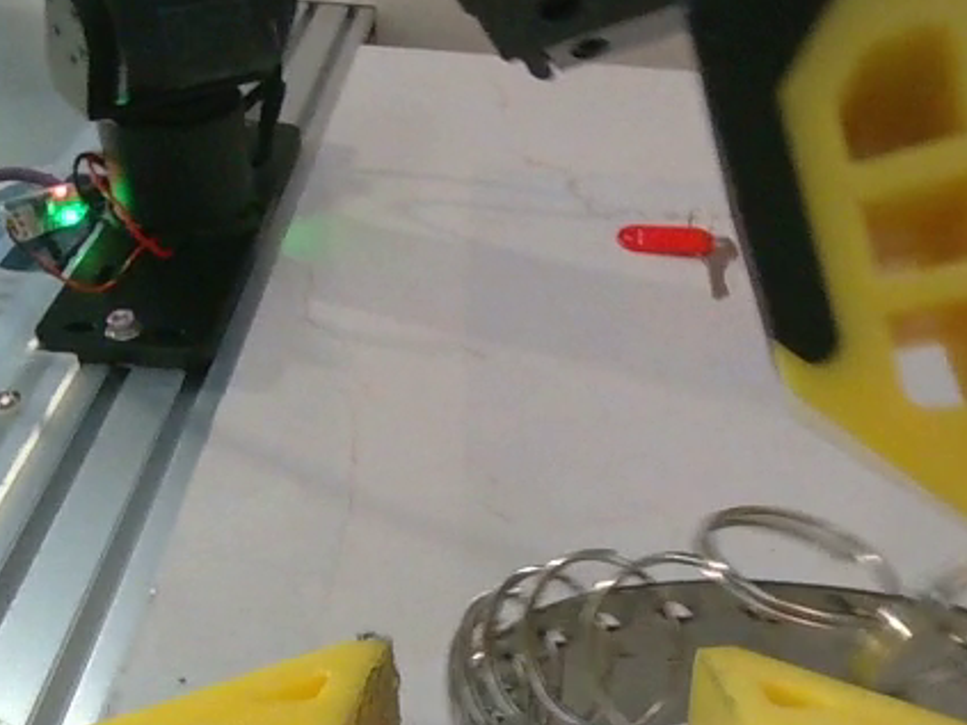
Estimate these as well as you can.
Looking at a transparency of this image from its reverse side, is the red key at pixel column 670, row 241 to the right or left? Answer: Left.
Suppose a bug flipped the camera feed horizontally. Would the aluminium rail at pixel column 12, row 481 then show up to the left or right of the red key at pixel column 670, row 241? Answer: Right.
Seen through the front of a slide of this image, which side holds the aluminium rail at pixel column 12, row 481, left or right? Answer: Left.
If depth is the z coordinate along the optical axis, pointing away from the lens, is the depth of the red key at pixel column 670, row 241 lower than that of the aluminium rail at pixel column 12, row 481? Answer: No.
